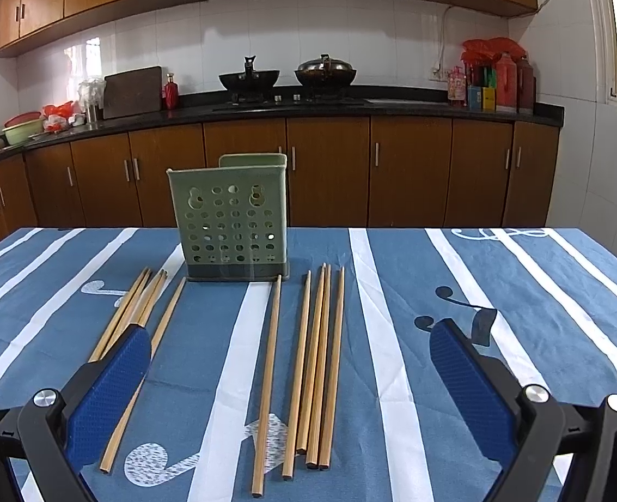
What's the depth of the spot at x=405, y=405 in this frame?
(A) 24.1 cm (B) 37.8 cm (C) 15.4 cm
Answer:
(A)
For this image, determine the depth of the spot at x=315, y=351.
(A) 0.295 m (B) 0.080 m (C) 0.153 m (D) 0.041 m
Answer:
(A)
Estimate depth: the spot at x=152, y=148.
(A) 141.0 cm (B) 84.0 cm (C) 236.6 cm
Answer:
(A)
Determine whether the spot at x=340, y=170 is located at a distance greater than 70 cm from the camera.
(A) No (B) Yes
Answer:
(B)
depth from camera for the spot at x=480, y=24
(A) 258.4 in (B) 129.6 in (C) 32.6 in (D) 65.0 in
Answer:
(D)
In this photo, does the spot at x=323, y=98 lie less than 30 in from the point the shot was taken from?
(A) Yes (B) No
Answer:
(B)
